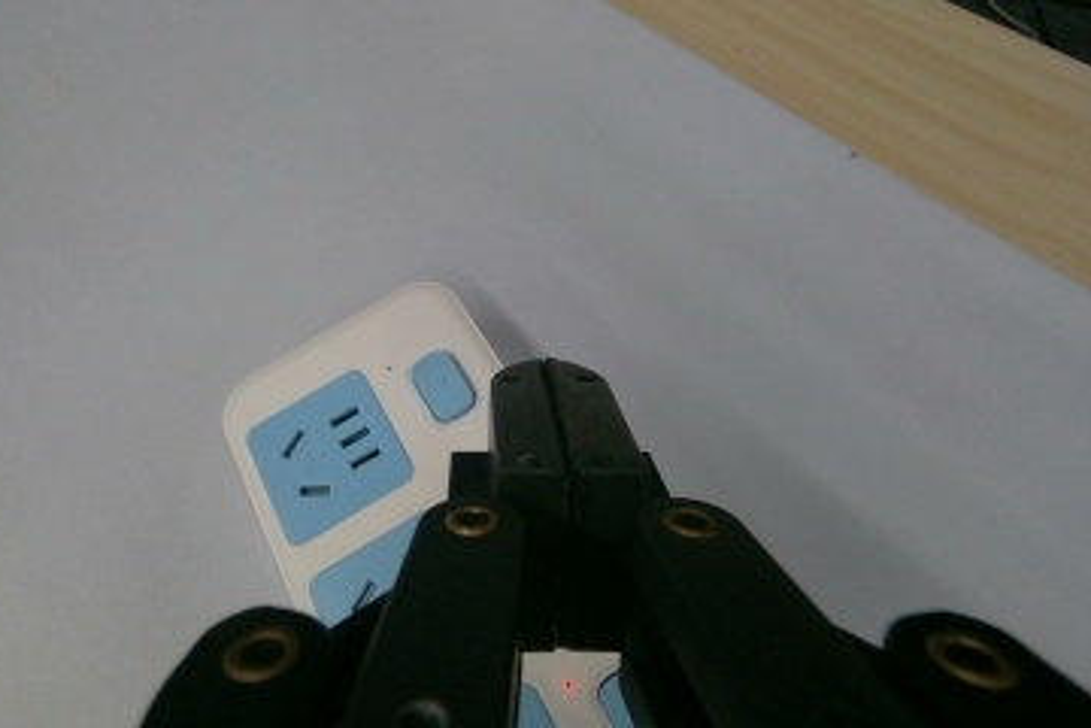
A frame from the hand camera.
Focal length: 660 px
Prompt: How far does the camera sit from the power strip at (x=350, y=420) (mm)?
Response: 164 millimetres, roughly.

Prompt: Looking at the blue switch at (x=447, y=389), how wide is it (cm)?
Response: Roughly 1.2 centimetres.

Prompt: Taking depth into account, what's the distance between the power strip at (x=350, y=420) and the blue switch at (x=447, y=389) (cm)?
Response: It comes to 2.5 centimetres.

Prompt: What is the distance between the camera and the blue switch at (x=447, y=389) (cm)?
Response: It's about 16.2 centimetres away.

